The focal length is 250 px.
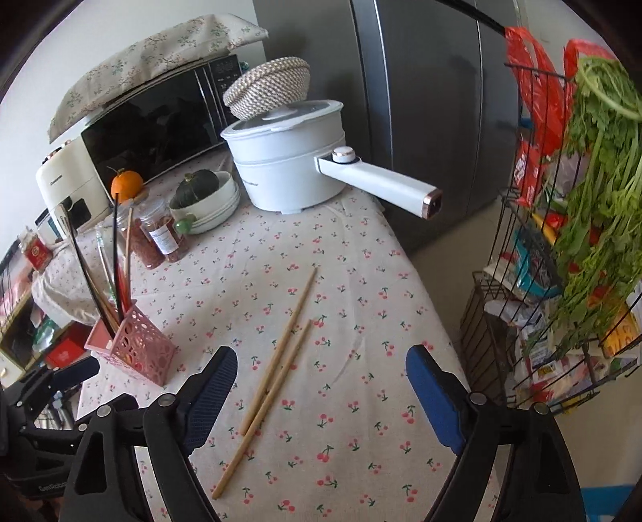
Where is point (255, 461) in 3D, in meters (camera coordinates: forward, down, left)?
(0.189, 0.175, 0.066)

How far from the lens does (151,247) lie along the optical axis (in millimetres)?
403

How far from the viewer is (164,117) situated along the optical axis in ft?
1.342

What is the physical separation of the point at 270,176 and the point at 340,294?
236 mm

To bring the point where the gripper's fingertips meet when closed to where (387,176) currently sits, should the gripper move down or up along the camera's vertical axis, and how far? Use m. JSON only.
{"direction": "up", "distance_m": 0.175}

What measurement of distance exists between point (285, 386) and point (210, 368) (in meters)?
0.171

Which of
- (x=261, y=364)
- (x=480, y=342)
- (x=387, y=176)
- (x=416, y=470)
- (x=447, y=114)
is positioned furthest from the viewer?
(x=447, y=114)

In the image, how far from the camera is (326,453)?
0.189 m

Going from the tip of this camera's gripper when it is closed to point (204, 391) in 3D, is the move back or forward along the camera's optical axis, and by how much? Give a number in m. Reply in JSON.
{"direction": "back", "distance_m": 0.052}

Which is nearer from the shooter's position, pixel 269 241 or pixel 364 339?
pixel 364 339

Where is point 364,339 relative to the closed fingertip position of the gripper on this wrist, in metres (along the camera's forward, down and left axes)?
(0.138, 0.026, -0.045)

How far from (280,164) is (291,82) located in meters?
0.156

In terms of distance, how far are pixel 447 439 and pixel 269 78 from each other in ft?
1.538

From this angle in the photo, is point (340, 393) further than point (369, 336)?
No

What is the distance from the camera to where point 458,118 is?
47.9 cm

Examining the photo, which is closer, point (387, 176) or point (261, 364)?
point (261, 364)

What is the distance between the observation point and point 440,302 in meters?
0.615

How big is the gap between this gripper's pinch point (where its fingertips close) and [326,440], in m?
0.130

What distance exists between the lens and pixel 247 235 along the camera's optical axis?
0.436 metres

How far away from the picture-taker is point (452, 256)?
0.714 metres

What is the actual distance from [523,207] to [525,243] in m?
0.047

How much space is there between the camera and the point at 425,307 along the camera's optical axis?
10.92 inches

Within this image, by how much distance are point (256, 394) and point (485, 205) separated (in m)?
1.097

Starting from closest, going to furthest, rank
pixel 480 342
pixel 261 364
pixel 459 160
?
pixel 261 364 → pixel 480 342 → pixel 459 160

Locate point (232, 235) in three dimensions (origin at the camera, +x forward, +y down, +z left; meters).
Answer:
(0.445, -0.089, 0.172)

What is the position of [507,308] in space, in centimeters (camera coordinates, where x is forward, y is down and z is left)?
(29.2, 3.9, -27.6)

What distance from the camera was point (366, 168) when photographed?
0.317 m
